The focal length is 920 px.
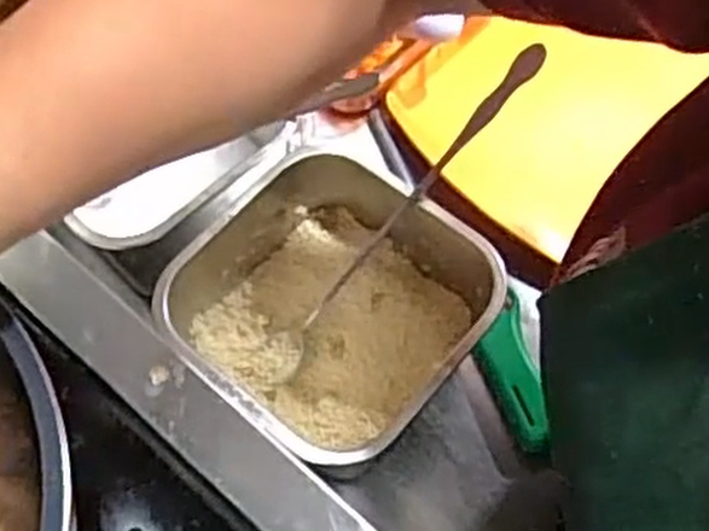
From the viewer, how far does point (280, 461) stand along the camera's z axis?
1.420 ft

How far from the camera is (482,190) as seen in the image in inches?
25.22

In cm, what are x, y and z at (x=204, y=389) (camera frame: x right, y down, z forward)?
(-7.2, 6.0, 45.1)

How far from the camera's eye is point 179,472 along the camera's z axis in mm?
432

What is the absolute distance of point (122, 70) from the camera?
0.301 metres

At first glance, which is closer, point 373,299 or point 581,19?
point 581,19

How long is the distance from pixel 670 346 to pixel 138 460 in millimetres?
255

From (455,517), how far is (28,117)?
35.6cm

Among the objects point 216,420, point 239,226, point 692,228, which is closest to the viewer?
point 692,228

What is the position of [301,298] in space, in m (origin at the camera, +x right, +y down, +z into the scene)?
(-0.032, 0.020, 0.565)

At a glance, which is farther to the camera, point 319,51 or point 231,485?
point 231,485

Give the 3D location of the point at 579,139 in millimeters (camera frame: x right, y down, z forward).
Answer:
(153, -86, 624)

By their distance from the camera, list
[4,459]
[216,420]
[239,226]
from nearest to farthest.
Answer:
1. [4,459]
2. [216,420]
3. [239,226]

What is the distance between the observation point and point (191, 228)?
52.4 centimetres

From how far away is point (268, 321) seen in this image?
56.2cm

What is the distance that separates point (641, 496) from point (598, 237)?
9.1cm

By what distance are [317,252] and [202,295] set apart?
3.02 inches

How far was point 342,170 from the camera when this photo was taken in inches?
21.26

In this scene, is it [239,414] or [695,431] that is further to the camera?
[239,414]

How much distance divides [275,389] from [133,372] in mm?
114

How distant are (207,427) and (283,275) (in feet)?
0.478

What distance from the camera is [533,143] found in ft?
2.050

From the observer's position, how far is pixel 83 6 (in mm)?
300
